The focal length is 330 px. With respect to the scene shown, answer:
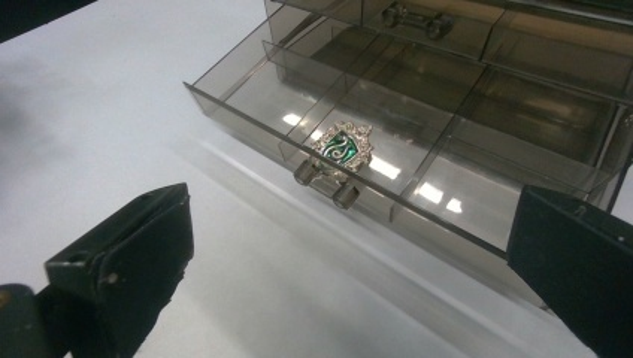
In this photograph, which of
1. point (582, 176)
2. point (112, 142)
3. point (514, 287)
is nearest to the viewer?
point (514, 287)

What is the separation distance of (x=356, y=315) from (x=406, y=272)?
0.119ft

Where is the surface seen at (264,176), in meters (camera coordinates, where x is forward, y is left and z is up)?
(0.223, 0.035, 0.001)

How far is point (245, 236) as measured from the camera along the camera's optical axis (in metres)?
0.197

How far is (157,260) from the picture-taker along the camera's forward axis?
0.230ft

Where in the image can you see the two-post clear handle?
[326, 182]

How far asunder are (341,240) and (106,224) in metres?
0.141

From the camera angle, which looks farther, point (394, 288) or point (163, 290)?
point (394, 288)

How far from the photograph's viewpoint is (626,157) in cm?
14.6

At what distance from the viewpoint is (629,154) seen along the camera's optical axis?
0.145 m

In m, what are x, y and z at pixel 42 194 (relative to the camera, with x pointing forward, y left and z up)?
(0.230, 0.195, -0.011)

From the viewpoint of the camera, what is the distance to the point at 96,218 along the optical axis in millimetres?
213

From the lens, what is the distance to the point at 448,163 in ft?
0.713

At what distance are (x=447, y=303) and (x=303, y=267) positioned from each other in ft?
0.253

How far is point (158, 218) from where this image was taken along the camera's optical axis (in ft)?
0.231

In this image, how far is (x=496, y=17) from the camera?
0.148 meters

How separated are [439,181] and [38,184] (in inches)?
11.24

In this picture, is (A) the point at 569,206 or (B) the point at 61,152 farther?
(B) the point at 61,152
